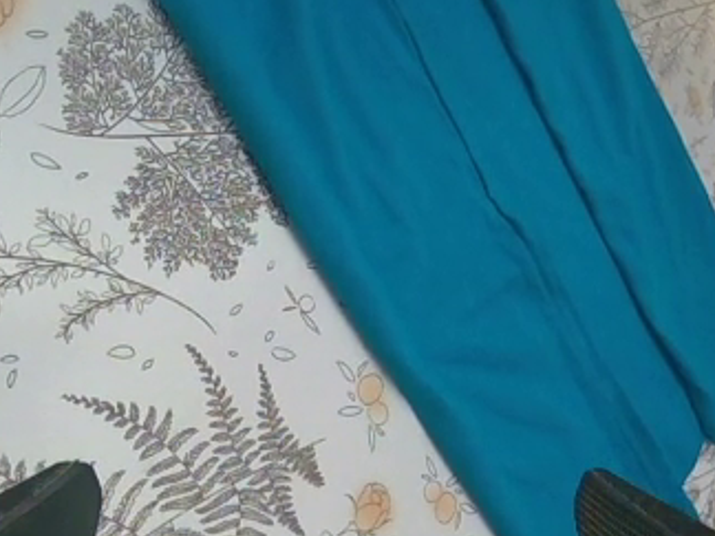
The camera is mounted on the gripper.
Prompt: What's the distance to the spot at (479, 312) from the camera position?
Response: 35.9 cm

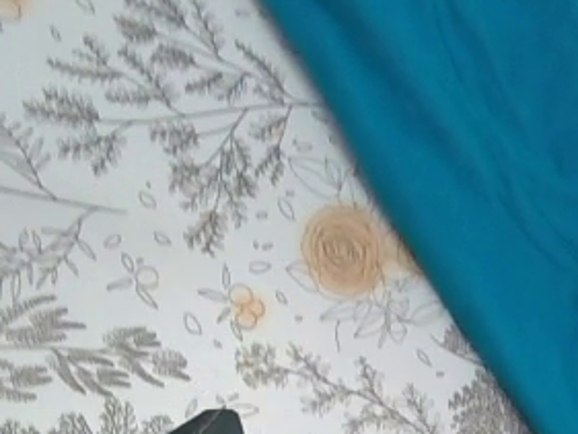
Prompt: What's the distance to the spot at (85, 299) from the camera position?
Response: 30.0 cm

